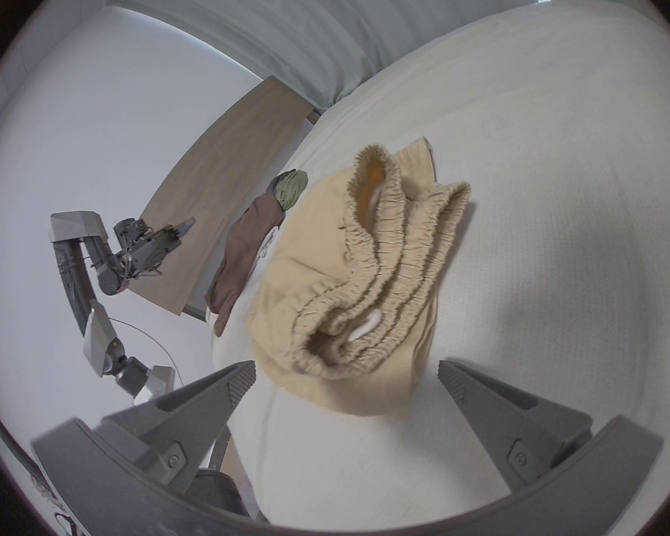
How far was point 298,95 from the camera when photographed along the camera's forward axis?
1073 mm

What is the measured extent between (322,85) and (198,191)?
98.7 cm

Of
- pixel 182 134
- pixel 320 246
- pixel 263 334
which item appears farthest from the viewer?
pixel 182 134

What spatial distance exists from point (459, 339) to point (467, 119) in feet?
0.70

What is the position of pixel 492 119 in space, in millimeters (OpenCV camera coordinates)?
(147, -139, 123)

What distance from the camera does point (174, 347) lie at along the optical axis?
78.5 cm

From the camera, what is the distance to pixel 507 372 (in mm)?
65

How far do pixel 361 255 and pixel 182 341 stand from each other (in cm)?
109.3

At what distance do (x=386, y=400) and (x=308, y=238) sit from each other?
183 millimetres

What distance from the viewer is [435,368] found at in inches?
3.66

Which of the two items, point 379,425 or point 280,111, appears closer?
point 379,425

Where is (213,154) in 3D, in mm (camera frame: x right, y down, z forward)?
(-641, -589, 851)

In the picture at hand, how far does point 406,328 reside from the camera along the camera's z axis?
0.349ft

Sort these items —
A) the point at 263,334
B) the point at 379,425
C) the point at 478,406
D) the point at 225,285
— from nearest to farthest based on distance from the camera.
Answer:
the point at 478,406, the point at 379,425, the point at 263,334, the point at 225,285

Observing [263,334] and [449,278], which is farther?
[263,334]

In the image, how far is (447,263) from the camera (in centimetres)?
11.6

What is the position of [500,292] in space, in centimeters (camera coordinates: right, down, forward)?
(8.7, 1.4, 8.3)

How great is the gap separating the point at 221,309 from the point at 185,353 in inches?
25.30

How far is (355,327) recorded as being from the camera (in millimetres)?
111

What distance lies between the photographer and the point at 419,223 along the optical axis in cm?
11.2

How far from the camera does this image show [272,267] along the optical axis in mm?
231

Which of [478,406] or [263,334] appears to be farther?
[263,334]

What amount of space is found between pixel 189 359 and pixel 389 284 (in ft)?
3.75
